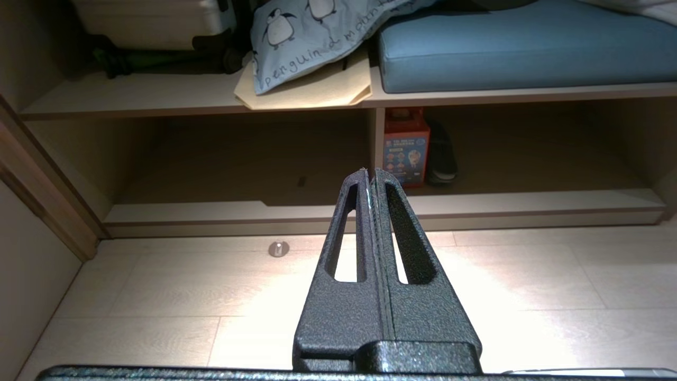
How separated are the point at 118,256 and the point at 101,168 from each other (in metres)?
0.266

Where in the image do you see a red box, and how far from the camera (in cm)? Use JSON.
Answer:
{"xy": [405, 143], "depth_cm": 93.2}

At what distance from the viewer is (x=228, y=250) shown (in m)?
0.991

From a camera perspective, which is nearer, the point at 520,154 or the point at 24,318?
the point at 24,318

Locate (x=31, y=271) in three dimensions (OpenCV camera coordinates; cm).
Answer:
(-75.2, 18.9, 83.2)

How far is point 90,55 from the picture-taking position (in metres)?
0.964

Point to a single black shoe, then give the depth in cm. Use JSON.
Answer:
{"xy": [442, 159], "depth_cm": 101.7}

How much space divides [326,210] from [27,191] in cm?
73.5

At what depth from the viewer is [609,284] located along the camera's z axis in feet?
2.793

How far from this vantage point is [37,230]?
33.58 inches

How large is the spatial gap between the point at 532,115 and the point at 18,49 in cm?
149.2

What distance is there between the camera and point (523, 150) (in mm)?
1113

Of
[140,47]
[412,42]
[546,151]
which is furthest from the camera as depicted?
[546,151]

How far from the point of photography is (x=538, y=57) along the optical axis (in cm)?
68.8

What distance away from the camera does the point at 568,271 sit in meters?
0.884

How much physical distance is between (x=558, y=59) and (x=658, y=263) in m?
0.626

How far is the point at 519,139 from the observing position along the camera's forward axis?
3.762 feet

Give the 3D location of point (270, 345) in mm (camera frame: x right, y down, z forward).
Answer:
(-158, 347, 788)

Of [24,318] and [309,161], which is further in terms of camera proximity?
[309,161]
